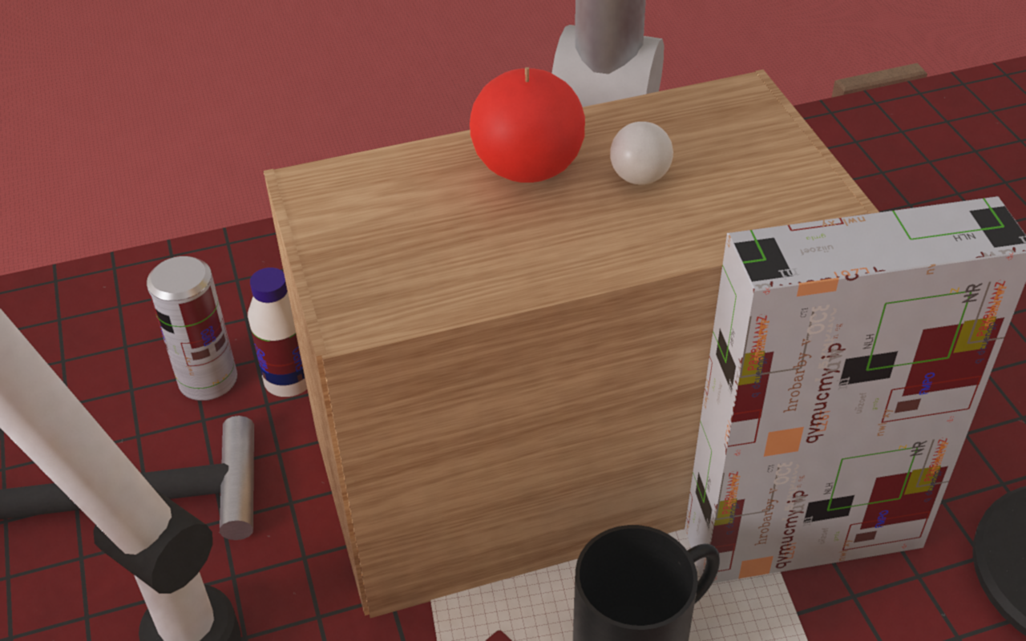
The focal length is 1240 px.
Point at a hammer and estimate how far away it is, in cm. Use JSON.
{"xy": [172, 485], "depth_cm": 102.1}
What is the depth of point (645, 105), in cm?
92.4
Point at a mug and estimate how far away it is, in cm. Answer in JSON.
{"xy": [639, 586], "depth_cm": 93.3}
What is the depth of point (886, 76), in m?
1.995
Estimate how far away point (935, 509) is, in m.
0.954
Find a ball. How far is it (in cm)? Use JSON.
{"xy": [641, 153], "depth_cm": 82.8}
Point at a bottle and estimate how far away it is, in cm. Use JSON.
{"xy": [275, 334], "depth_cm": 105.9}
